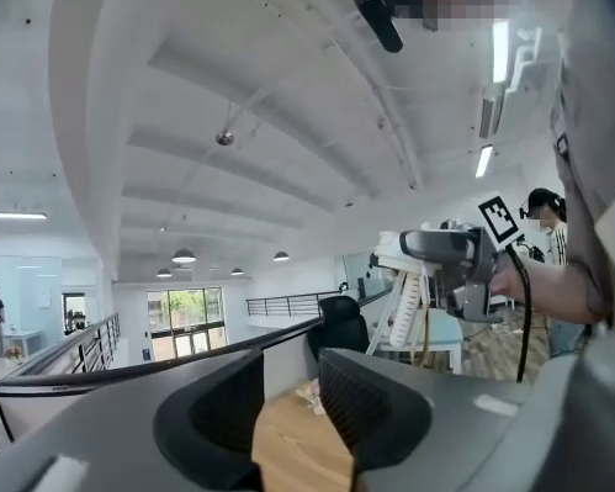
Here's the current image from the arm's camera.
Of pixel column 254, row 305 and pixel column 147, row 117, which is a longer way from the camera?
pixel column 254, row 305

Along the viewing direction, how far away is pixel column 277, row 350, in m? Leave out the unit.
0.80

Please tell me the depth of pixel column 168, row 127 as seen from the camera. Give it in m. Leave out the unit.
2.20

Can you tell me whether pixel column 221, row 184 or pixel column 367, row 239 is closer to the camera?
pixel column 221, row 184

What's the as-the-crow-flies distance from pixel column 221, row 184 to pixel column 168, row 127, in m? Leave out the unit.
1.82

Please tell me the depth of pixel column 123, row 228 as seen from the camera. Give it in m. Leave out the unit.
3.86

Quick check: how far is pixel column 254, row 305 from pixel column 147, row 117, in m? Leave out the unit.
6.75

